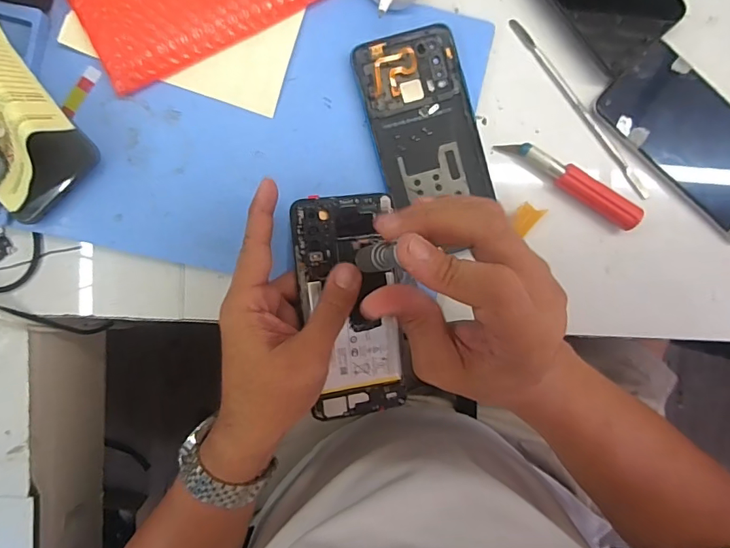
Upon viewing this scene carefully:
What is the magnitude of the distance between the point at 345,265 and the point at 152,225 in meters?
0.15

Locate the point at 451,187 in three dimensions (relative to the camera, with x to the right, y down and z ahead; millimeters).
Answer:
(64, -64, 348)

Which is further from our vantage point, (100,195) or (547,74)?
(547,74)

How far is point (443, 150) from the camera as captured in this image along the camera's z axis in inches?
13.62

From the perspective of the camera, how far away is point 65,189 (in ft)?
1.05

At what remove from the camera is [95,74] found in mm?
330

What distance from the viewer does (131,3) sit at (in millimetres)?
318

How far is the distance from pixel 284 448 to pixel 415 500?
22.5 centimetres

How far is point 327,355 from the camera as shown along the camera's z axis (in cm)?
28.7

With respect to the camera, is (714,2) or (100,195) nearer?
(100,195)

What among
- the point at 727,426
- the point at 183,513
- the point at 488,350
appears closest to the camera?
the point at 488,350

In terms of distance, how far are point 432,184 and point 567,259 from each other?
12.3 centimetres

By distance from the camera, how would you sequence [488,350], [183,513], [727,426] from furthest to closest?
[727,426] → [183,513] → [488,350]

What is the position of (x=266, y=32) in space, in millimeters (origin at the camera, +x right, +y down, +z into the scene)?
(-71, -172, 334)

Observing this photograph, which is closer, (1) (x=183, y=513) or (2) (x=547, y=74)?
(1) (x=183, y=513)

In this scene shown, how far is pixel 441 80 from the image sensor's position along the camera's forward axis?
13.67 inches

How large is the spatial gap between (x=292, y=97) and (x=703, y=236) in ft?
1.10

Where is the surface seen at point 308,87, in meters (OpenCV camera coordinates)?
(-0.042, -0.136, 0.340)

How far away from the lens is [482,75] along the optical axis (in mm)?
348

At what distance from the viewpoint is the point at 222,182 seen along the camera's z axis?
0.33 meters

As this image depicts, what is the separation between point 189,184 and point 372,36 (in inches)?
6.69

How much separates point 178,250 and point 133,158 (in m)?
0.07

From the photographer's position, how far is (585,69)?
35.7 centimetres
